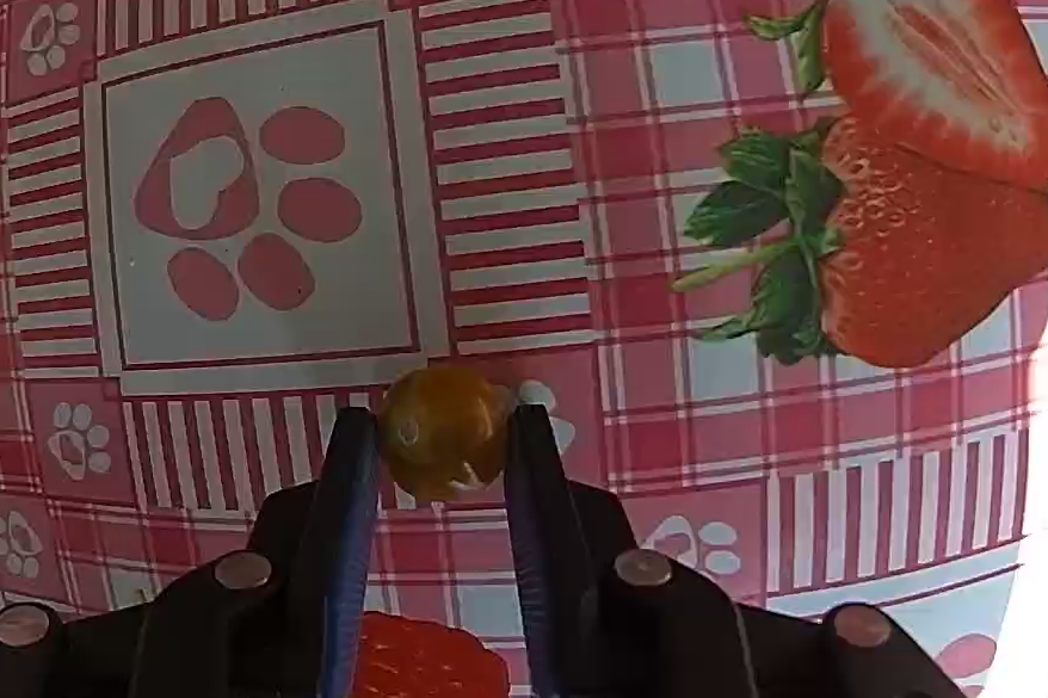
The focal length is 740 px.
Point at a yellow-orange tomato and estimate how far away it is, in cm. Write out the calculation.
Location: (444, 414)
Opposite edges: (443, 364), (443, 499)
Size in the image = 499 - 364 = 135 px
True size ≈ 2.3 cm
Depth = focal length * true size / size in the image = 740 * 2.3 / 135 = 12.6 cm
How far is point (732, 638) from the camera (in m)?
0.063
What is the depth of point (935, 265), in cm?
11.2
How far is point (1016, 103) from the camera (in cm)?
10.9
